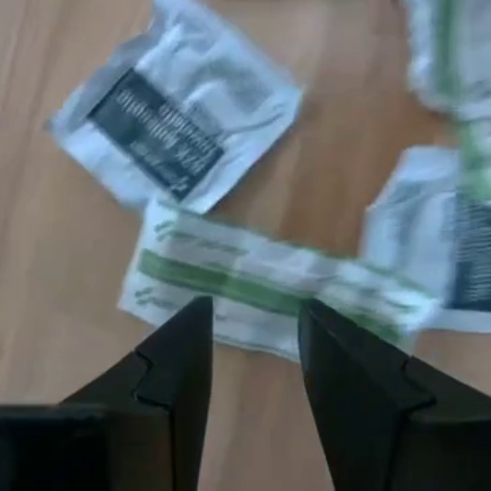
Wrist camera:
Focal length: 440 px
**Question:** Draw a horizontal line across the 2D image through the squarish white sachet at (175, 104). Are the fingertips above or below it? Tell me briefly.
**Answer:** In the 2D image, the fingertips are below the squarish white sachet at (175, 104).

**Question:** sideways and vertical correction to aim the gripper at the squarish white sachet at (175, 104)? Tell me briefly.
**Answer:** Move the gripper 2.2 centimeters to the left and 5.1 centimeters up.

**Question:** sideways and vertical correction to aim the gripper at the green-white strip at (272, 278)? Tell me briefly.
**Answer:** Move the gripper 0.5 centimeters to the right and 0.4 centimeters up.

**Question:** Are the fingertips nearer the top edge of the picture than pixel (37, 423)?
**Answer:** Yes.

